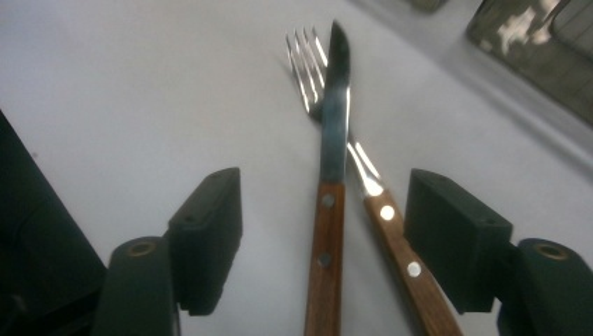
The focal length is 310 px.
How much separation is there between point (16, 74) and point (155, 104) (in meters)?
0.100

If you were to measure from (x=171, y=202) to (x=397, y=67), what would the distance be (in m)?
0.154

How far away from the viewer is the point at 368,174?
158 millimetres

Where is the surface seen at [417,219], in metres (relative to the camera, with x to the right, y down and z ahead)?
(0.035, 0.015, 0.088)

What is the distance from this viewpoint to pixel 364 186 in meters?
0.155

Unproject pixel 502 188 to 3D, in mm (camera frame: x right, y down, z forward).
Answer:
(109, 11, 159)

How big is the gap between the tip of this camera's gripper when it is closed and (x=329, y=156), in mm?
49

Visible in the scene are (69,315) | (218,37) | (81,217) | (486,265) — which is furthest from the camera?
(218,37)

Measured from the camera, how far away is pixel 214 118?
0.180 meters

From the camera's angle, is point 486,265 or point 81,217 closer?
point 486,265

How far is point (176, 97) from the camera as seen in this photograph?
0.186 m

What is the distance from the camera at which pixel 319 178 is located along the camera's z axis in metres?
0.156

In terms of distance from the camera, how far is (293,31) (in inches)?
7.84

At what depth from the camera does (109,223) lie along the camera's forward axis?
0.530ft

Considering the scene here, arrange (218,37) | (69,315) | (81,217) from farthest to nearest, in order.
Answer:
1. (218,37)
2. (81,217)
3. (69,315)

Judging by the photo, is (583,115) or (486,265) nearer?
(486,265)

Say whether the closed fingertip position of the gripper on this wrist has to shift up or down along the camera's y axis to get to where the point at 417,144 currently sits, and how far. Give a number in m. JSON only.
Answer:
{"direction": "up", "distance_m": 0.019}

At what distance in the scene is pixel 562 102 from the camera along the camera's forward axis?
16.5 centimetres

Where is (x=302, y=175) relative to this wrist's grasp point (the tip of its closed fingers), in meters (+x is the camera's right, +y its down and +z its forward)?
(-0.005, -0.002, 0.054)

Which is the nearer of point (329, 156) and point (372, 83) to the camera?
point (329, 156)

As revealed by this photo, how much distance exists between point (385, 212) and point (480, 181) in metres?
0.060

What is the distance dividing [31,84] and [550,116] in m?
0.315

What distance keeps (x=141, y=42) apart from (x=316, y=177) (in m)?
0.149

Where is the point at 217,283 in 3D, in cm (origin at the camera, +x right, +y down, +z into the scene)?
(-1.9, 2.8, 7.4)

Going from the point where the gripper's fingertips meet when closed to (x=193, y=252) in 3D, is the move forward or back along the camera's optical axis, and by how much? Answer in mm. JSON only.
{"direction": "back", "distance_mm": 45}

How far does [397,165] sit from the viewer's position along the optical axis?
165mm

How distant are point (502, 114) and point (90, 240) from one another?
0.777ft
